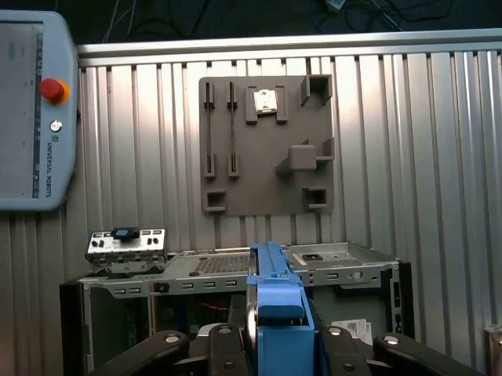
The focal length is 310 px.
The grey parts tray less wide than 20 inches? Yes or no?
Yes.
What's the z-distance of the grey parts tray from the camera, in inches?
The camera is 19.1 inches from the grey parts tray.
